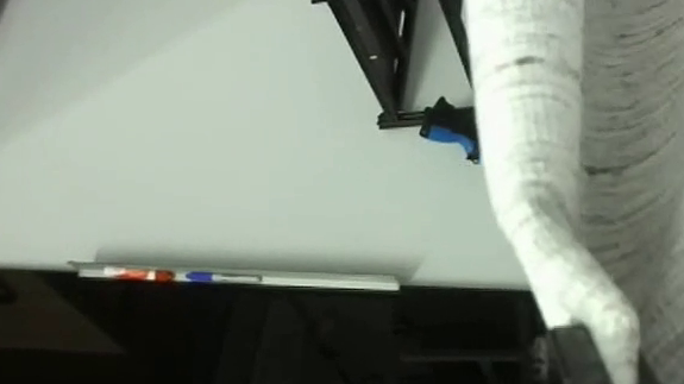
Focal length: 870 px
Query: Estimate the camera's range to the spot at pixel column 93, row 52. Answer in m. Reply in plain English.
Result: The spot at pixel column 93, row 52 lies at roughly 2.06 m from the camera.
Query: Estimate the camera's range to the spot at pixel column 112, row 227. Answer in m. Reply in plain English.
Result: The spot at pixel column 112, row 227 lies at roughly 1.77 m from the camera.
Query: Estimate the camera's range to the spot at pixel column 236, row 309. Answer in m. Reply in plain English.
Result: The spot at pixel column 236, row 309 lies at roughly 1.58 m from the camera.
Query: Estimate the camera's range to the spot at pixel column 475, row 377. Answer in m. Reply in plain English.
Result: The spot at pixel column 475, row 377 lies at roughly 1.39 m from the camera.
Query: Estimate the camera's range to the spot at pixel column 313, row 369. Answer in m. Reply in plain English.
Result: The spot at pixel column 313, row 369 lies at roughly 1.47 m from the camera.
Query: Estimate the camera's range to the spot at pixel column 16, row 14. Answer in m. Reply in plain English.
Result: The spot at pixel column 16, row 14 lies at roughly 2.20 m from the camera.
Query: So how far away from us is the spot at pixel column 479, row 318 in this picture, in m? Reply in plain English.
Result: In this image, the depth of the spot at pixel column 479, row 318 is roughly 1.44 m.
